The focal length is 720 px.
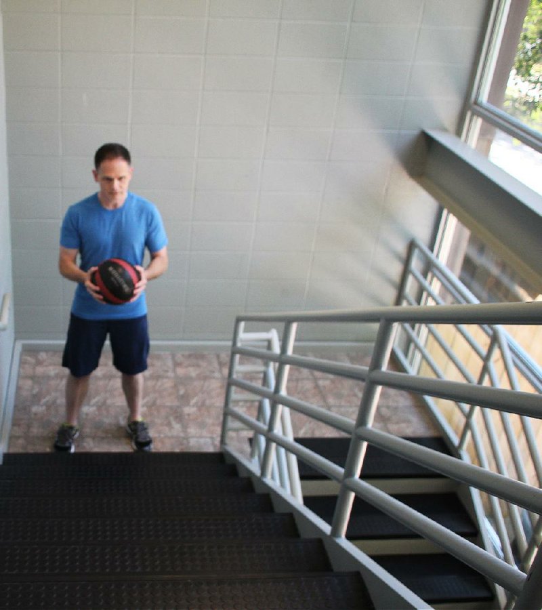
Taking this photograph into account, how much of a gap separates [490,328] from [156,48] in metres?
2.51

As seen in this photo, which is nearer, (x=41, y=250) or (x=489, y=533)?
(x=489, y=533)

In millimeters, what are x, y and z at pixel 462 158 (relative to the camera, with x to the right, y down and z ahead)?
(1146, -874, 4289)

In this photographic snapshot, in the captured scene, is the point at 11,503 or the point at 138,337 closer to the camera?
the point at 11,503

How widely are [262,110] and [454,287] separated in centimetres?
166

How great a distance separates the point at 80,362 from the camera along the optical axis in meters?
3.85

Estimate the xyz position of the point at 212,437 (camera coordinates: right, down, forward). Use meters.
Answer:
(-0.37, 0.83, 4.50)

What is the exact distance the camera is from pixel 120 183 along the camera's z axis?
3.38 meters

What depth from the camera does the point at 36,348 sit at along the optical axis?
5.04m

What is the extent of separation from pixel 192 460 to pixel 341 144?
7.37 ft

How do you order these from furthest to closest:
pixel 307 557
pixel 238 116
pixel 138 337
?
pixel 238 116
pixel 138 337
pixel 307 557

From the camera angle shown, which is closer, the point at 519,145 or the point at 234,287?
the point at 519,145

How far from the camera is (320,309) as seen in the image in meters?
5.34

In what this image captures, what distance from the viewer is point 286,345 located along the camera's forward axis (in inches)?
109

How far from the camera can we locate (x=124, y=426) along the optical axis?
4.43 meters

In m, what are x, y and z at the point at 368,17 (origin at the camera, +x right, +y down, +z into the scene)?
(0.59, -1.74, 4.34)

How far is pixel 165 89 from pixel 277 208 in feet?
3.49

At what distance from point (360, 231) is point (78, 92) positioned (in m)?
2.08

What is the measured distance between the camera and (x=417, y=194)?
4.96m

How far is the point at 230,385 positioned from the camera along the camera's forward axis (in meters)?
3.86

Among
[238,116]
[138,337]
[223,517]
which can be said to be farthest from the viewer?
[238,116]

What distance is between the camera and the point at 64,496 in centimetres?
305

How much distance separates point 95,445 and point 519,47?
3426 mm
